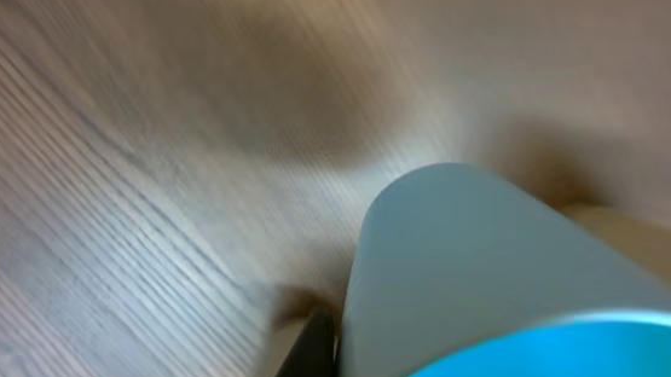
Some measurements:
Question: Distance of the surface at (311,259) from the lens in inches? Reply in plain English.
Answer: It's roughly 9.8 in from the lens.

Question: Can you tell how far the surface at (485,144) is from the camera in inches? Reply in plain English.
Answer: Approximately 9.1 in.

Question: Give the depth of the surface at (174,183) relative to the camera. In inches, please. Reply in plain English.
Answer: 9.1 in or so.

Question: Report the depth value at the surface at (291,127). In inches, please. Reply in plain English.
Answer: Roughly 8.8 in from the viewpoint.

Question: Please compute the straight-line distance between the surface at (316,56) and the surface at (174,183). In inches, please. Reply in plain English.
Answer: roughly 4.3 in

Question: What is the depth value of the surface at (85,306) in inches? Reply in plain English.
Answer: Maybe 10.0 in.

